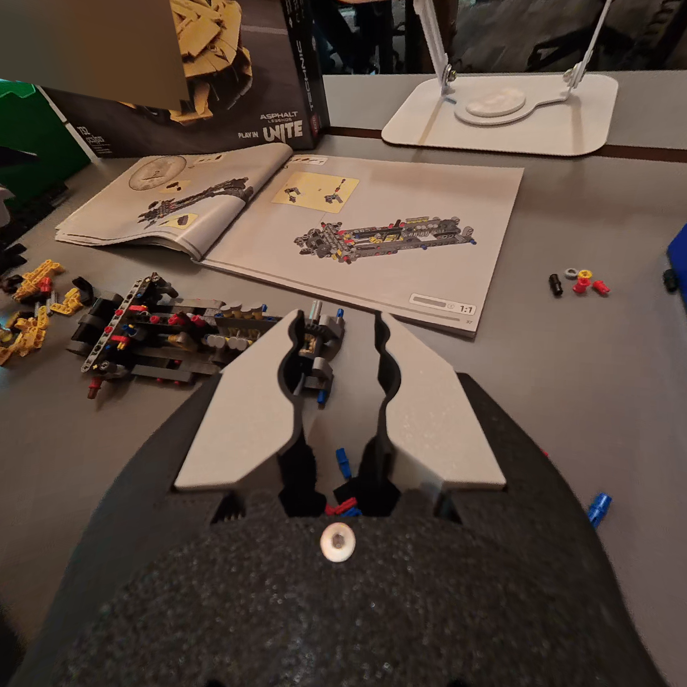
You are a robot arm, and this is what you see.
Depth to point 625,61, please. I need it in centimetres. 140.8
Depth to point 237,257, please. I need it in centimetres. 27.8
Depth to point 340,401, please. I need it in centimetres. 19.0
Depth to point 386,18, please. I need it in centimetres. 147.7
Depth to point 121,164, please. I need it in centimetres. 44.5
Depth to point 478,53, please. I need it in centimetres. 204.2
